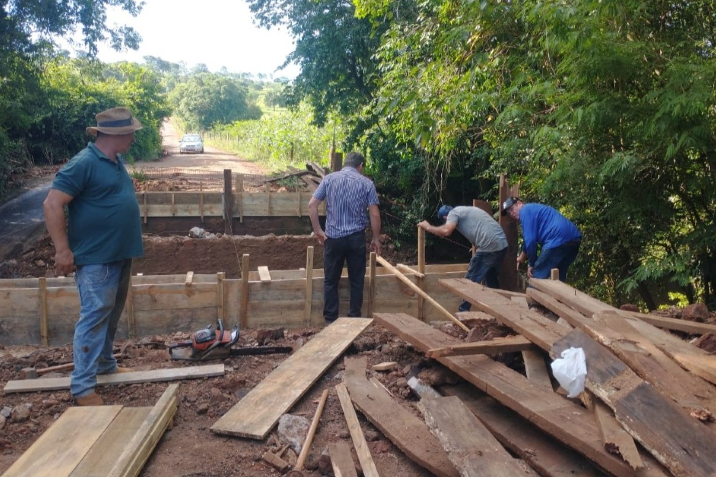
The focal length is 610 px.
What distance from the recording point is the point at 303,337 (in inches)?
213

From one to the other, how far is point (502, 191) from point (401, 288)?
6.79 ft

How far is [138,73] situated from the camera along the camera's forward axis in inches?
1310

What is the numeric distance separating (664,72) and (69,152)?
23430 mm

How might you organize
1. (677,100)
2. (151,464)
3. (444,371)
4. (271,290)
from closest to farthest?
(151,464), (444,371), (677,100), (271,290)

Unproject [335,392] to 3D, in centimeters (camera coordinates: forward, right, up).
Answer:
(410, -15, -104)

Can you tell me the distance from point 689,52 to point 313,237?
7.19 meters

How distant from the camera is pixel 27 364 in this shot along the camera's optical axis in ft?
15.3

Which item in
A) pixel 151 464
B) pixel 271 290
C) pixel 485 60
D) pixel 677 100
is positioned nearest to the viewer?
pixel 151 464

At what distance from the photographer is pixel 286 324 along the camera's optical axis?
6.05 m

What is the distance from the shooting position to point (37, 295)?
5356 millimetres

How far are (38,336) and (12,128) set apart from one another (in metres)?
18.5

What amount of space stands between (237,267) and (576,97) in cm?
683

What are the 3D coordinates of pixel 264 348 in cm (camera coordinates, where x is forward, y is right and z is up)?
(495, -76, -90)

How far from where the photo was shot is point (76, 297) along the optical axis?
5417 mm

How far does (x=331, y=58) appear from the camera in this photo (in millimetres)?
14721

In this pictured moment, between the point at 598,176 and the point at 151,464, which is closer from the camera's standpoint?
the point at 151,464

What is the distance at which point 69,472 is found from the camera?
292cm

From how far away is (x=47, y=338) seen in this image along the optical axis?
5.40 metres

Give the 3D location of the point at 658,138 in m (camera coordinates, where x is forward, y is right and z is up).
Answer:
(5.30, 2.62, 0.87)

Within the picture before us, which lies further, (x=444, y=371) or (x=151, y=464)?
(x=444, y=371)

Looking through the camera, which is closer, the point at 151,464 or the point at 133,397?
the point at 151,464

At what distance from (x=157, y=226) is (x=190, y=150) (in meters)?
26.1
